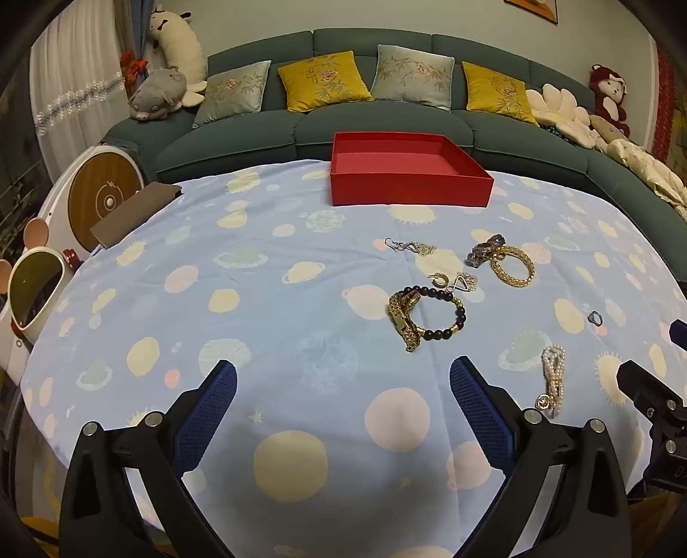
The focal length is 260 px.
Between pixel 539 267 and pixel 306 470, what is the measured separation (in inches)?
12.96

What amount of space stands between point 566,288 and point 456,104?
53.23 inches

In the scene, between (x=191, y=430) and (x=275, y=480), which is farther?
(x=275, y=480)

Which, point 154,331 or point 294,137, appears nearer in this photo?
point 154,331

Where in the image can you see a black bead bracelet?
(445, 315)

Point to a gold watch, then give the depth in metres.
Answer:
[403, 321], 0.216 metres

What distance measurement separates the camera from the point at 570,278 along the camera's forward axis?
9.87 inches

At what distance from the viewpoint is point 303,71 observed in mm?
1026

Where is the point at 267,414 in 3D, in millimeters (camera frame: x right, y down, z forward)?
(-57, 93, 175)

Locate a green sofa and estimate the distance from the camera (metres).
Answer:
[386,125], 0.875 metres

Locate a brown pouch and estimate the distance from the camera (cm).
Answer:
(133,212), 40.8 cm

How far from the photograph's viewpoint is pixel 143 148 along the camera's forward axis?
87.5cm

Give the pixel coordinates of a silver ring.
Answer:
(594, 316)

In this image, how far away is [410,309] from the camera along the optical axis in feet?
0.78

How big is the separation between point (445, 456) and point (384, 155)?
21.12 inches

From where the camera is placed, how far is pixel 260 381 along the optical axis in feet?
0.64

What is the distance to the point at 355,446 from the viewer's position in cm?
15.8

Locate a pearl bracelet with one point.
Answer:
(552,379)

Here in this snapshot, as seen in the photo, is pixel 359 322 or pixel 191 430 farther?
pixel 359 322

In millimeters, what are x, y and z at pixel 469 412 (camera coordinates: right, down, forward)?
(49, 49, 88)

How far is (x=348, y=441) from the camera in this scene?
0.528 feet

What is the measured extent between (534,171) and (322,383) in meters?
1.24

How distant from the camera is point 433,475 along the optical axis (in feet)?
0.45
